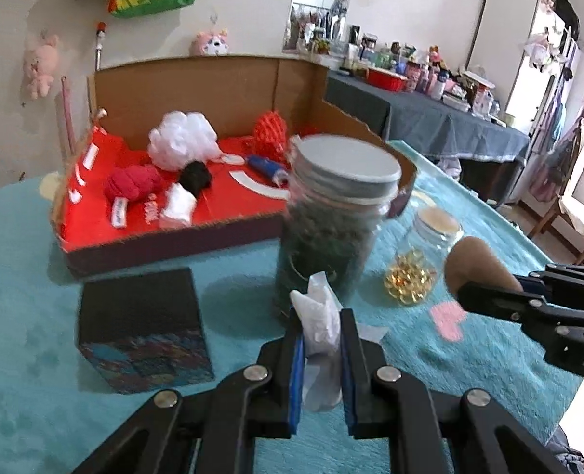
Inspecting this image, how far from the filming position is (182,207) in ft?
0.897

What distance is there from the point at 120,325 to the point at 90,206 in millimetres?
193

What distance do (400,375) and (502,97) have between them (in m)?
2.041

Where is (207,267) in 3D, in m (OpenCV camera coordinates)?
(-0.073, 0.026, 0.248)

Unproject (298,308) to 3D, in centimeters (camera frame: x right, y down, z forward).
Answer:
(0.2, 2.7, 10.9)

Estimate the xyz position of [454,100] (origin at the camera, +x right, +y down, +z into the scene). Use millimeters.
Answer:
(756, -659, 1144)

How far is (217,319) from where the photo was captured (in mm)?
210

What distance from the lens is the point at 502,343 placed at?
0.208 meters

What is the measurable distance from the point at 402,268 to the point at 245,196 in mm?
191

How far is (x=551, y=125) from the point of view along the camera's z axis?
4.881 feet

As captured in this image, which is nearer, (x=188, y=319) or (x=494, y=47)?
(x=188, y=319)

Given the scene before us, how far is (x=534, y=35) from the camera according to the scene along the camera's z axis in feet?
3.279

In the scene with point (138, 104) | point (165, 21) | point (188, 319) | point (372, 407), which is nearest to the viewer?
point (372, 407)

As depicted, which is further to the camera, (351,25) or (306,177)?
(351,25)

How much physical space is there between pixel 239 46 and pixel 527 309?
4.493ft

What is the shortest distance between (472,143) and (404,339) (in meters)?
1.187

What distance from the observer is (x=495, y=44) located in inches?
50.42

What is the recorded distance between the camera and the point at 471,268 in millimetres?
151

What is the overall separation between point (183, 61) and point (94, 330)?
383 mm

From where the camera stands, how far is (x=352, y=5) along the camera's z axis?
1113mm

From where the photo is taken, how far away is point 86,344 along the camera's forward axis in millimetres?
109

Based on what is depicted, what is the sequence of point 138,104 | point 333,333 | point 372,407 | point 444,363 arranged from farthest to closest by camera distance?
point 138,104 > point 444,363 > point 333,333 > point 372,407

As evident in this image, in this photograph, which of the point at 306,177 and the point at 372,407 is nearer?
the point at 372,407
